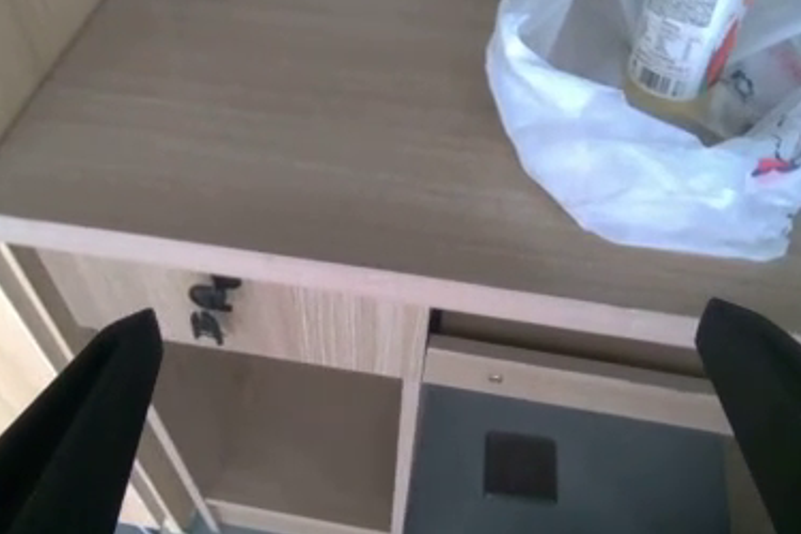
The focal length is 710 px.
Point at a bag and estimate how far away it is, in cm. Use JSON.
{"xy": [667, 193], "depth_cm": 40.8}
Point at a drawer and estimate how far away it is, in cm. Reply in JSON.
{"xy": [291, 323], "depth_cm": 53.4}
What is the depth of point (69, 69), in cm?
54.7
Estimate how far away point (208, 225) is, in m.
0.458
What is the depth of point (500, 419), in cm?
120.4
